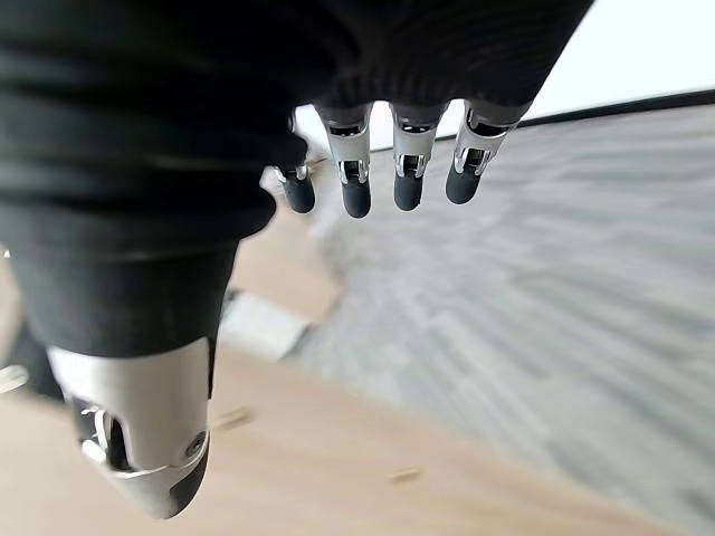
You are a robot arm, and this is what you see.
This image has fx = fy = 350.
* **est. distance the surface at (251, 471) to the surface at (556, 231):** 109.6 cm
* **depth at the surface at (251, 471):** 16.1 cm
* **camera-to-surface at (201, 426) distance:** 7.7 cm
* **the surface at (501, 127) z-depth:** 11.3 cm
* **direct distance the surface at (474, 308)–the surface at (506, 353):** 20.4 cm
